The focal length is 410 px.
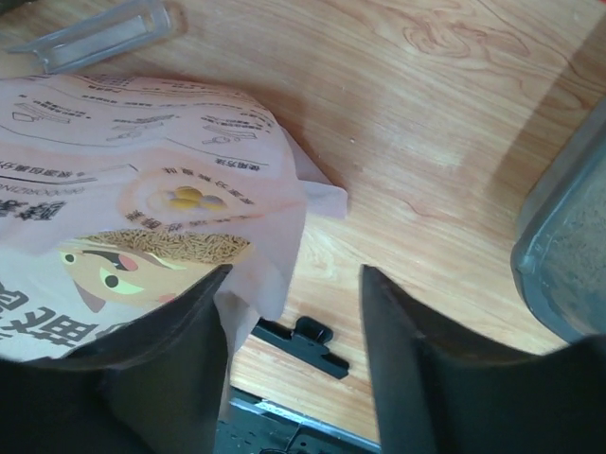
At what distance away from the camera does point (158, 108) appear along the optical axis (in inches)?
8.27

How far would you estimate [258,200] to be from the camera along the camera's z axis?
0.15 metres

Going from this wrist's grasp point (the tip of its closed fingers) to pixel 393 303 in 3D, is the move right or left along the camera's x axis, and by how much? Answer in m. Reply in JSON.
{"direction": "right", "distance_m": 0.030}

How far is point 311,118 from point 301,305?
165 mm

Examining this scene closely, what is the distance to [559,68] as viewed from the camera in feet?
0.87

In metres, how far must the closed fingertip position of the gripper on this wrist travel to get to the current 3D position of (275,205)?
0.03

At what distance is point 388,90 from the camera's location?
283 mm

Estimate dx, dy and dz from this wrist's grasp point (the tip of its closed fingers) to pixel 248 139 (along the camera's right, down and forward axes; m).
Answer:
(-0.018, -0.058, 0.038)

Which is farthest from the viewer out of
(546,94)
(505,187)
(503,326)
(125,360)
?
(503,326)

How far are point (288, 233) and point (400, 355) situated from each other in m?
0.07

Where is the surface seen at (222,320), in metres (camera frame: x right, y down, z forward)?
(-0.024, 0.028, 0.121)

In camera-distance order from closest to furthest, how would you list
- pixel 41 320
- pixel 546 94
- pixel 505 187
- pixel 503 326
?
pixel 41 320 → pixel 546 94 → pixel 505 187 → pixel 503 326

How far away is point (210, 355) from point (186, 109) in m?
0.15

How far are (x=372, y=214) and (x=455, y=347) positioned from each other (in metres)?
0.25

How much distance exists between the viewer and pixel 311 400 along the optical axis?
0.41 meters

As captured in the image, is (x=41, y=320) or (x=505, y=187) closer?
(x=41, y=320)

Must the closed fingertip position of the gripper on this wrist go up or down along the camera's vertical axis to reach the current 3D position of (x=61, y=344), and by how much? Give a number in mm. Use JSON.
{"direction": "down", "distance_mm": 29}

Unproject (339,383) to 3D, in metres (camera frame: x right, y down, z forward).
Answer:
(0.036, 0.154, 0.400)

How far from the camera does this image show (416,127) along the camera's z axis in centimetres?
29.1

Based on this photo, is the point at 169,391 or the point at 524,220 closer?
the point at 169,391

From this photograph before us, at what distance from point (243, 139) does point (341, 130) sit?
0.420 feet

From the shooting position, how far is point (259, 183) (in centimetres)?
16.0

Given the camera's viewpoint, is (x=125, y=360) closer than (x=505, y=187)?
Yes

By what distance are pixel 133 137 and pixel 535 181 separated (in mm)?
273

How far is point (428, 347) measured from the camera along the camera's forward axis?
0.07 m

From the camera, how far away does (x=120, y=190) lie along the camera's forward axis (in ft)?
0.44

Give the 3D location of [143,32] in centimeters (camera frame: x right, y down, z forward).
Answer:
(-11.3, -13.8, 28.5)
